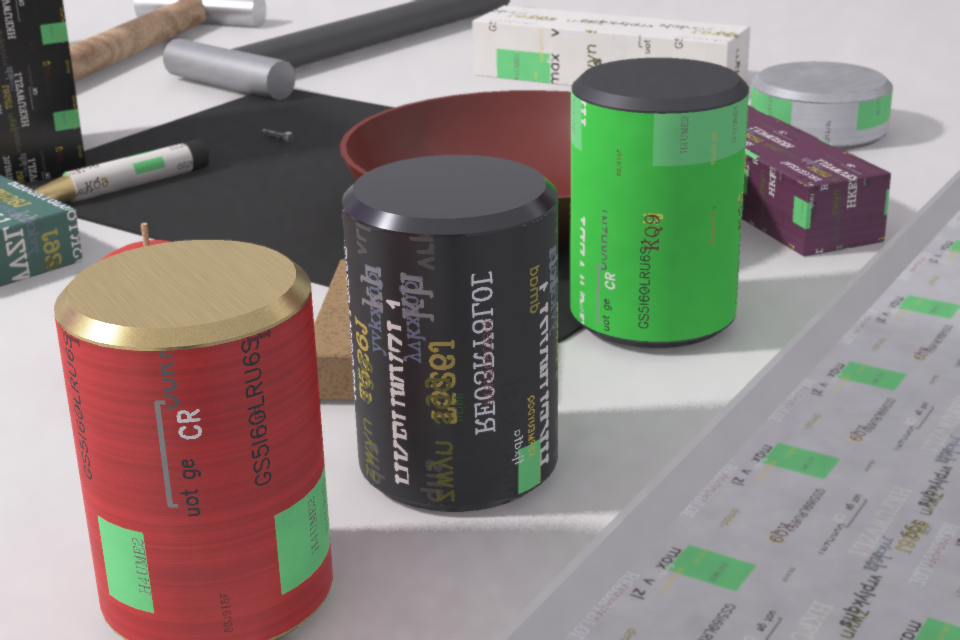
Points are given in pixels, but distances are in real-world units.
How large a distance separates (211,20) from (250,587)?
857 millimetres

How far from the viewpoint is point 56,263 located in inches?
28.57

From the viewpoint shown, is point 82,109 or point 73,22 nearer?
point 82,109

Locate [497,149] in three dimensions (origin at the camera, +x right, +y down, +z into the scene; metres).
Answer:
(0.010, -0.097, 0.825)

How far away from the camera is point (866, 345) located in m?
2.229

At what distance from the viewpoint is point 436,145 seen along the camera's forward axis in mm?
816

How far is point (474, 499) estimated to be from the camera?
506 millimetres

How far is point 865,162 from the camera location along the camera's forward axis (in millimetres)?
735

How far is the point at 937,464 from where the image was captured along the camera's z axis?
189.9cm

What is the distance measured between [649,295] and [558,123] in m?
0.242

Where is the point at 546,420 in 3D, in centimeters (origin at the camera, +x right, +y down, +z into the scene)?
(2.3, 3.5, 51.3)

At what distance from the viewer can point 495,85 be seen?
1.024m

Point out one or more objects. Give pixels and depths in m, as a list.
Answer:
- can (656, 199): 0.592 m
- box (594, 42): 0.997 m

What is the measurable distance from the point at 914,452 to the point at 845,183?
130.2cm

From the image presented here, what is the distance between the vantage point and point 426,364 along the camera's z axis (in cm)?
48.5

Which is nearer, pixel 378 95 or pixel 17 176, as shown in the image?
pixel 17 176

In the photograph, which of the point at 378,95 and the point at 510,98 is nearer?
the point at 510,98

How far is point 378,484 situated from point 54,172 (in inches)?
16.52
